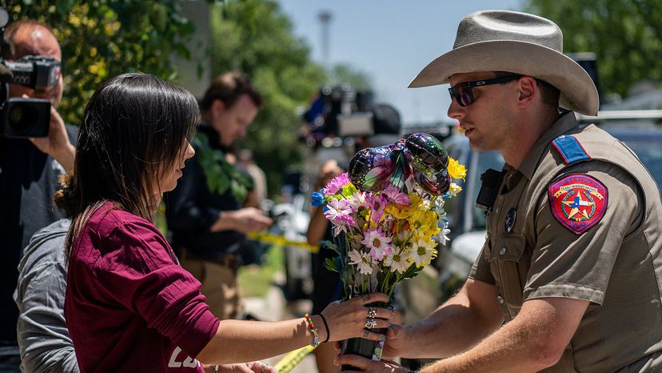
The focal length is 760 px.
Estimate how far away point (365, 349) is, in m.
2.65
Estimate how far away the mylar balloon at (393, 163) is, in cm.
255.1
